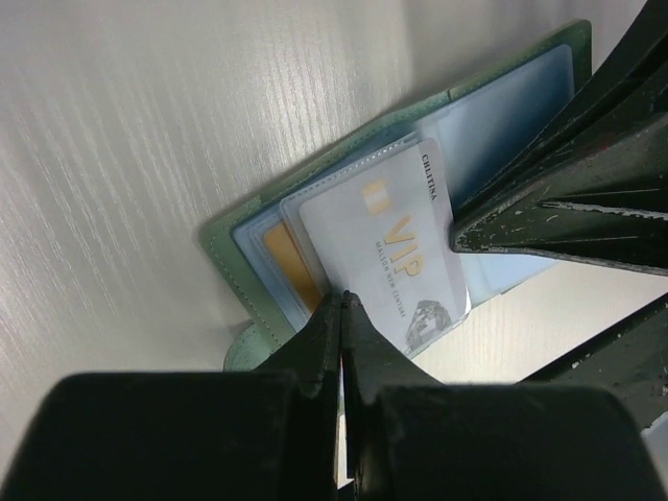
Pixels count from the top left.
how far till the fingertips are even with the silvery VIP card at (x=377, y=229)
Roughly 0.7 inches.
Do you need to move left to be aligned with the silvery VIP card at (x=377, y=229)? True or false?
False
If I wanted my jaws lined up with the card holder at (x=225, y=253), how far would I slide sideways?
It's 1.5 inches left.
